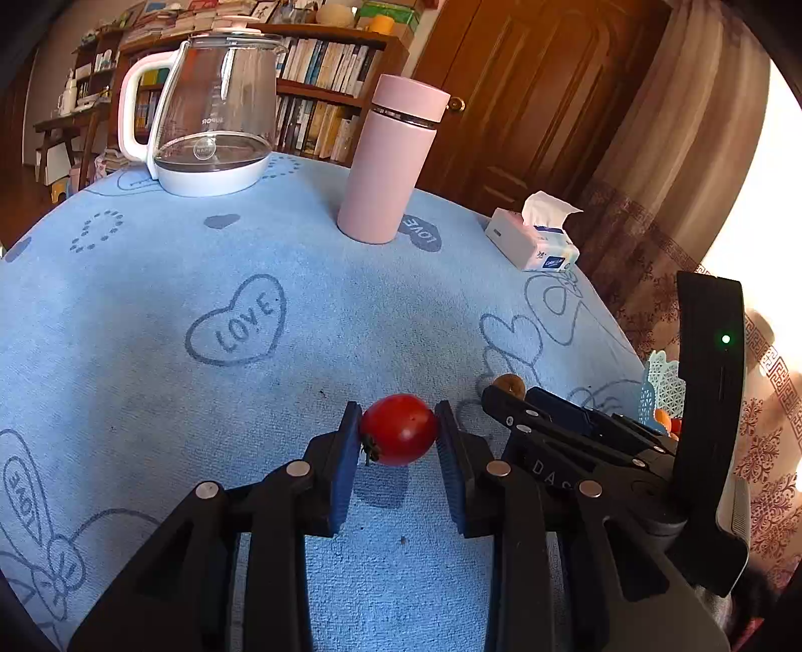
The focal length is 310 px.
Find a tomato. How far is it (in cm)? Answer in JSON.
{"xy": [399, 426], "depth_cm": 10.2}
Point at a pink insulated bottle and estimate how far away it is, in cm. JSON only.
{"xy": [399, 130], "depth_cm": 21.5}
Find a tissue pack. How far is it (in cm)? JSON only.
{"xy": [530, 248], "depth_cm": 35.9}
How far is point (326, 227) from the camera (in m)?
0.286
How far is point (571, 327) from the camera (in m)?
0.320
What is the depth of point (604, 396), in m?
0.257
